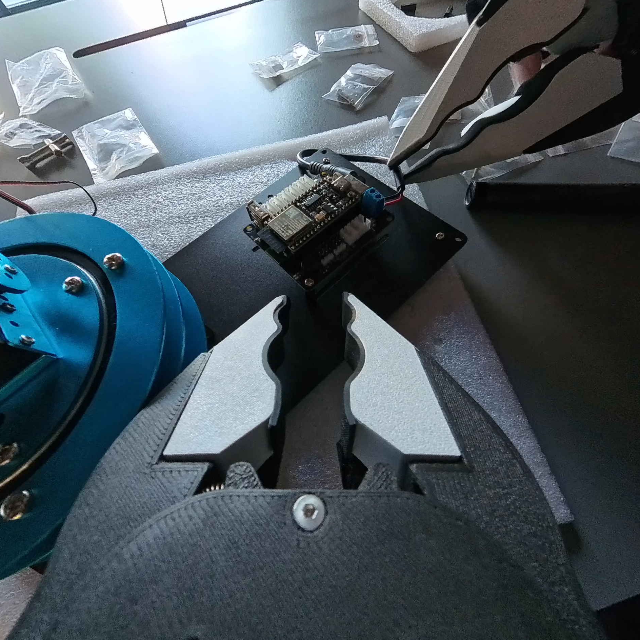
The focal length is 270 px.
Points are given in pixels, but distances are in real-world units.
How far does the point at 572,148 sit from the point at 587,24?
0.099 metres

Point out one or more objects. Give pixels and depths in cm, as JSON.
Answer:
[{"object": "blue terminal block", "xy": [373, 201], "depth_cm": 15.1}, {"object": "black tube", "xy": [520, 197], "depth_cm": 17.8}, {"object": "black plate", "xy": [415, 250], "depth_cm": 16.8}, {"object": "white foam sheet", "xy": [168, 194], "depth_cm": 21.6}, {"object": "small circuit board", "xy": [309, 222], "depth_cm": 14.1}, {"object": "white foam block", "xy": [408, 28], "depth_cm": 26.2}]

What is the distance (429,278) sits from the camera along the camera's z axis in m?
0.161

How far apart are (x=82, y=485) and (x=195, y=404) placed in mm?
32

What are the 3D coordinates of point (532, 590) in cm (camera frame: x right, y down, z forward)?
(3.2, 4.1, 4.1)

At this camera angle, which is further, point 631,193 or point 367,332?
point 631,193

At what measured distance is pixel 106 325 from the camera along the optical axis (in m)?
0.087

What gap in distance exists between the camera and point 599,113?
13.4 centimetres

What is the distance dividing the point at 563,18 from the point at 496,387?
16.6 centimetres

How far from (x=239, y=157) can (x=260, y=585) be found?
0.257 metres

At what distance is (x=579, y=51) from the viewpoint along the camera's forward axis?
0.125m

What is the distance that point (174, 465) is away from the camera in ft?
0.201

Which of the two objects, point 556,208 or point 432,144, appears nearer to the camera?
point 556,208

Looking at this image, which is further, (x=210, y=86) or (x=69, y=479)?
(x=210, y=86)

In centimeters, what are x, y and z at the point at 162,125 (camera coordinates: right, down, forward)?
(-14.8, -18.3, 25.8)

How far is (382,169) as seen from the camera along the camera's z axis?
0.208 meters

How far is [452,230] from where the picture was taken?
17.2 cm

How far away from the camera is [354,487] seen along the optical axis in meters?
0.128
